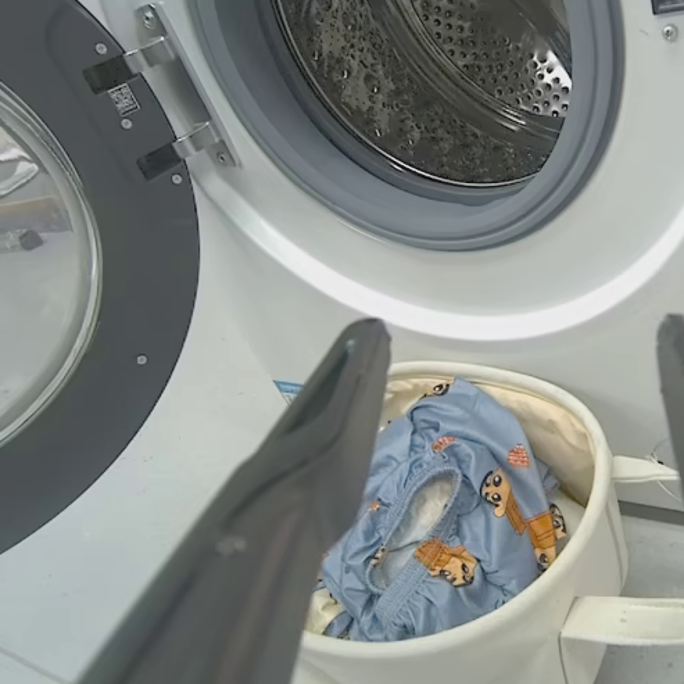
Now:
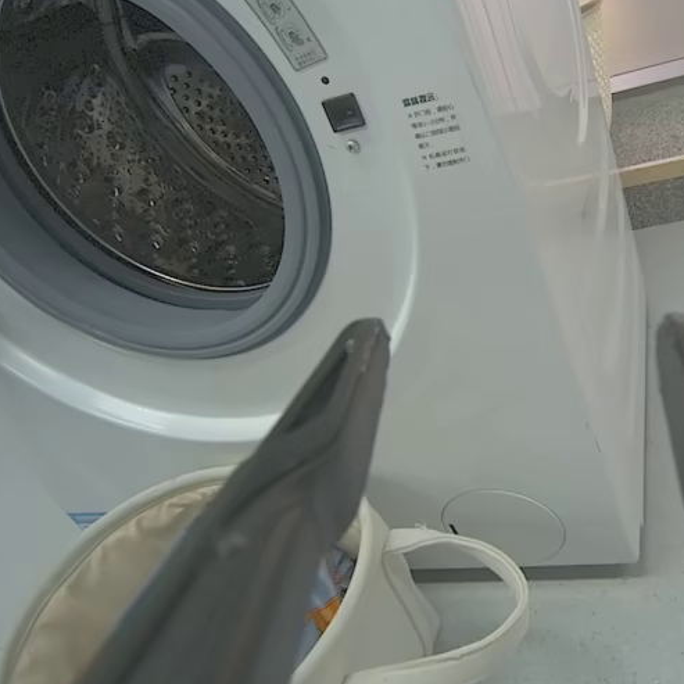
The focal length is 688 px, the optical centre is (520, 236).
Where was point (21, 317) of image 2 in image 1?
[267, 184]
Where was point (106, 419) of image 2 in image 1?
[334, 296]
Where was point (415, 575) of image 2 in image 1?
[621, 507]
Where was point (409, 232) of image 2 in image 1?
out of view
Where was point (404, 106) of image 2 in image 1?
out of view
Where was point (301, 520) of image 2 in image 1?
on the gripper
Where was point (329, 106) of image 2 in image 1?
out of view
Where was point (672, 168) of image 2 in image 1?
out of view
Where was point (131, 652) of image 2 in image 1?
on the gripper
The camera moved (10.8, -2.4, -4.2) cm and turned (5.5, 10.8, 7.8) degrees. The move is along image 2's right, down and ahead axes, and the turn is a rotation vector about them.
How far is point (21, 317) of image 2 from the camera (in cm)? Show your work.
Match in image 1: (267, 184)
Lens distortion: too large to triangulate
Estimated depth: about 60.8 cm
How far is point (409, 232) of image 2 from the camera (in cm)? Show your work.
Match in image 1: out of view, so can't triangulate
Estimated depth: about 46.9 cm
